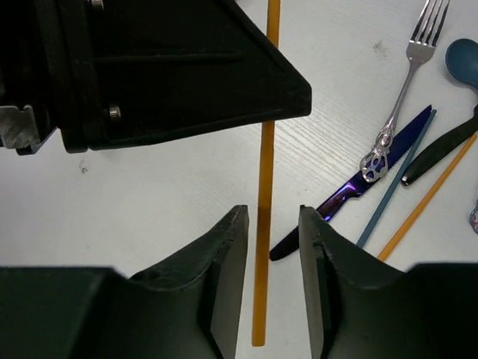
Question: How far is the thin orange chopstick at <419, 209> laterally from where the fingertips are? No need to be exact.
Answer: 13 cm right

Question: How far sideways must you move the gripper to be aligned with the dark blue knife? No need to be exact.
Answer: 8 cm right

Question: Operator question: is the silver fork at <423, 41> to the gripper's left in this view? Return a boolean.
Answer: False

Question: What distance along the pointing axis separates the jaws from the dark blue knife? No need to be exact.
Answer: 11 cm

Question: Moving forward 30 cm along where it's aimed, does the hand stay short of the silver fork? Return a boolean.
Answer: False

Question: The thin orange chopstick at <419, 209> is how far from the camera? No need to be exact.
Answer: 30 cm

